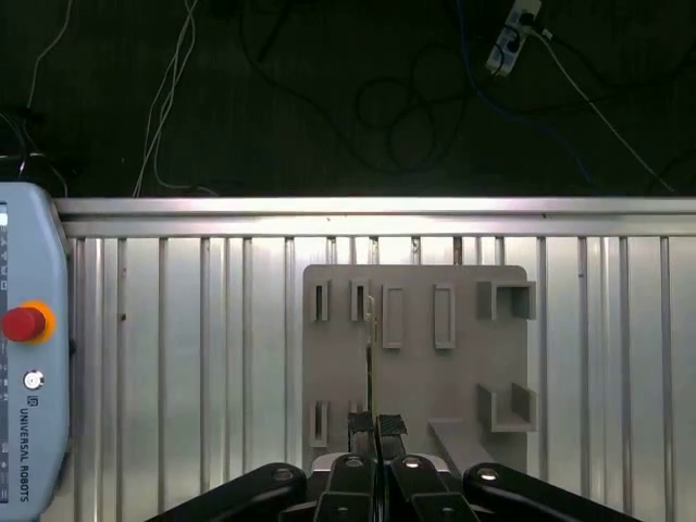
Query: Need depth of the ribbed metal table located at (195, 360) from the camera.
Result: It's 40 centimeters away.
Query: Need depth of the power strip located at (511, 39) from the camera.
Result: 123 centimeters.
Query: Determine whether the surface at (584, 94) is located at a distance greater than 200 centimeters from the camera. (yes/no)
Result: no
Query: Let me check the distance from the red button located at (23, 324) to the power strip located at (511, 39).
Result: That's roughly 135 centimeters.
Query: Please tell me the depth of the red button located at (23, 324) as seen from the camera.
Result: That's 35 centimeters.
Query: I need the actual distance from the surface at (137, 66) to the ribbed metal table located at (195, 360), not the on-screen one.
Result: ~118 centimeters
